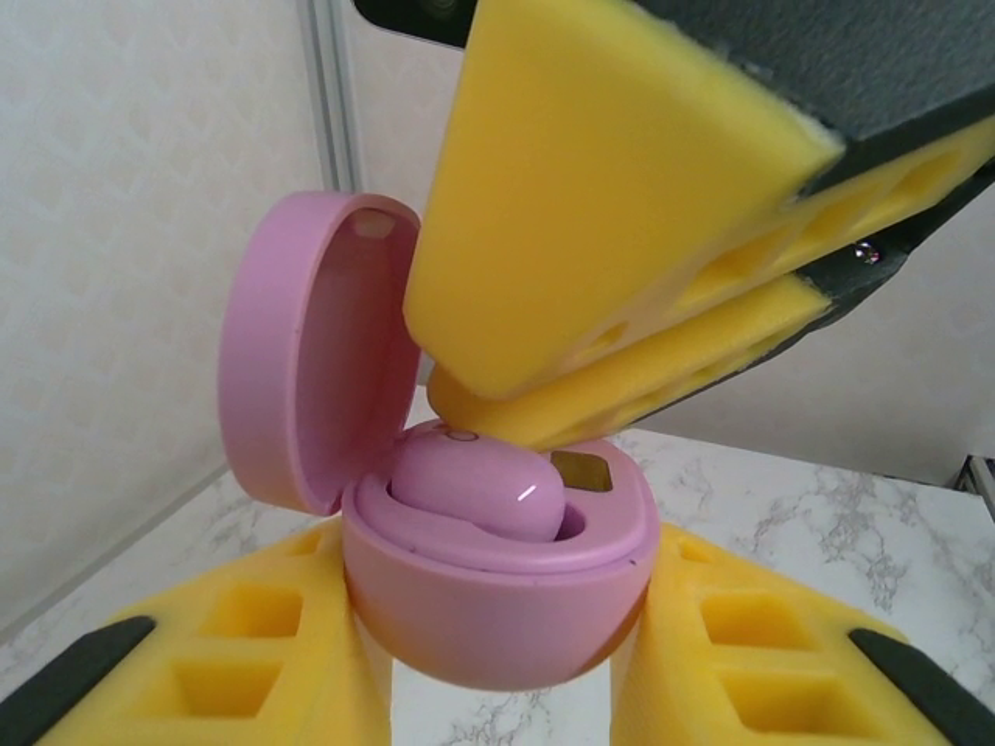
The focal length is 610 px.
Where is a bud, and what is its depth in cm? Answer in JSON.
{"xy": [474, 485], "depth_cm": 6.7}
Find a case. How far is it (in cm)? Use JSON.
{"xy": [498, 614], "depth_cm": 5.9}
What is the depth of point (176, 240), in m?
0.558
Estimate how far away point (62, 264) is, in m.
0.464
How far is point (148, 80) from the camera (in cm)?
50.3
